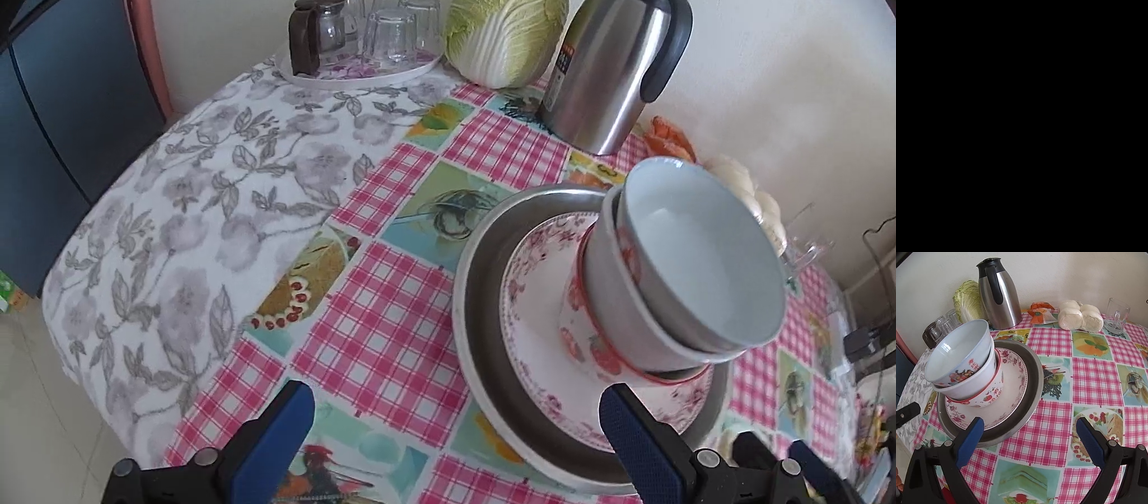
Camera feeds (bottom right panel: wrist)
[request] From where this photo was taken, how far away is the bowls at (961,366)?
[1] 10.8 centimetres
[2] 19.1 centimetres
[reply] 1
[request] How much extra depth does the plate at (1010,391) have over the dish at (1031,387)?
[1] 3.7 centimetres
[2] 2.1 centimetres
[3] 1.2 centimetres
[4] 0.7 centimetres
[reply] 1
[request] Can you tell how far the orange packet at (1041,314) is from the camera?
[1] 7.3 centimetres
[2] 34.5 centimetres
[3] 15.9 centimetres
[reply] 2
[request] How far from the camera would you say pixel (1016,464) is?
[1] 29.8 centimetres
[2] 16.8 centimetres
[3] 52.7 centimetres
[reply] 2
